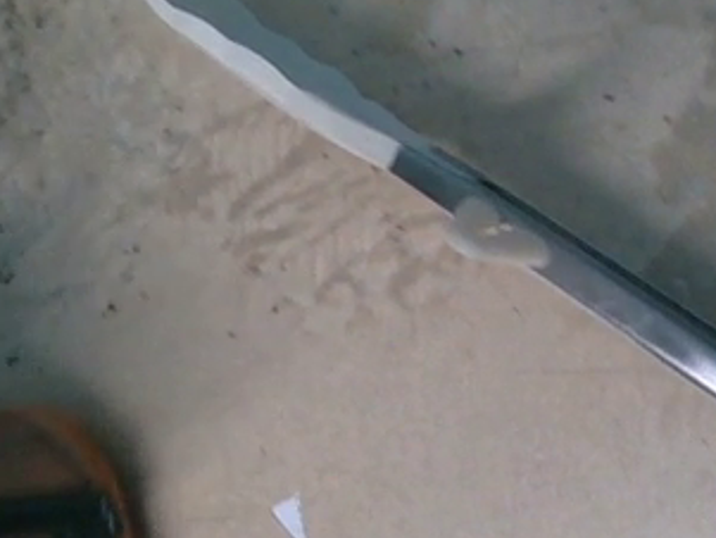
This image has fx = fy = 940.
far object the spot at (5, 27) vs the spot at (381, 265): the spot at (5, 27)
closest between the spot at (660, 32) and the spot at (20, 34): the spot at (660, 32)
the spot at (610, 315) depth from viewpoint: 19.2 cm
distance from camera to the spot at (667, 89): 18.8 cm
depth at the spot at (450, 317): 21.2 cm
